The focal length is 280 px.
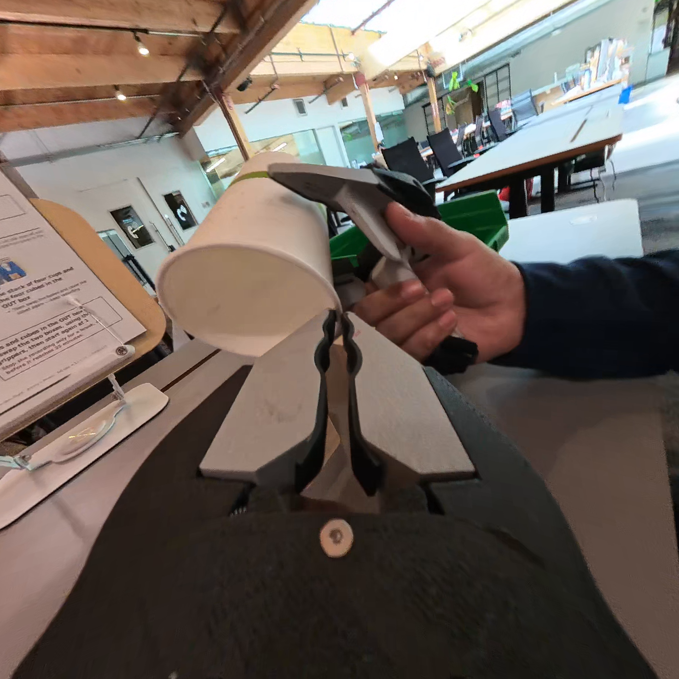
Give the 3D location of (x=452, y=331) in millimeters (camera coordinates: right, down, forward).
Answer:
(73, -5, 184)

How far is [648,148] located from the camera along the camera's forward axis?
319.5cm

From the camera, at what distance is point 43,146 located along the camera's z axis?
476.1 cm

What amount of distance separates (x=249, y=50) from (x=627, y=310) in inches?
246.26

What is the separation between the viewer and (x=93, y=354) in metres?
0.35

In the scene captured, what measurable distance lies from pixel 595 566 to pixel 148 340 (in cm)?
48.2

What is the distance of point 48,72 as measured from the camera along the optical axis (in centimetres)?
357.0

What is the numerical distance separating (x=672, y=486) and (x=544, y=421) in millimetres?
173

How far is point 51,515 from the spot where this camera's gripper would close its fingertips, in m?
0.42

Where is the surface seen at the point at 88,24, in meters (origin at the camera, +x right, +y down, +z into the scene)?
(-2.613, -3.279, 2.963)

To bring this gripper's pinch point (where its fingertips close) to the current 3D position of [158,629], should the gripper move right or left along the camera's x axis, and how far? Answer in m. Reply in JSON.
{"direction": "left", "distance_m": 0.025}

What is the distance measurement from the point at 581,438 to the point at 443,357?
0.353 feet

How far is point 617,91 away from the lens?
2793mm

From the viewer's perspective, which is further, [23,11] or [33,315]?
[23,11]

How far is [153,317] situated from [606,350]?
50.4 cm

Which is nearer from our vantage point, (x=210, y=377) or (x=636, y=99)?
(x=210, y=377)

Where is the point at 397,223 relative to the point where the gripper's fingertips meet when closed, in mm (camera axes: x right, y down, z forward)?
(35, -56, 19)

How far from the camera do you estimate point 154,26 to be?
334.3 cm

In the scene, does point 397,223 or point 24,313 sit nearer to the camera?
point 397,223

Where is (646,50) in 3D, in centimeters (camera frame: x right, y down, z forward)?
(487.5, -457.7, 451.6)

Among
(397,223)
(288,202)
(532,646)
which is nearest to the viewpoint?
(532,646)

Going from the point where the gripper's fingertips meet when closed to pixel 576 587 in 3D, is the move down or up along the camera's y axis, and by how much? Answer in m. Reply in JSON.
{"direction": "down", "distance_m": 0.056}

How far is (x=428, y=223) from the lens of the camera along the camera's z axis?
0.578ft

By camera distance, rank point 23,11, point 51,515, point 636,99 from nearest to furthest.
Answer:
1. point 51,515
2. point 23,11
3. point 636,99

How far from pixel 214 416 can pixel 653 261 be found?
29.4cm

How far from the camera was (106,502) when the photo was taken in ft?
1.00

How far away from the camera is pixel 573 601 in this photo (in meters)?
0.05
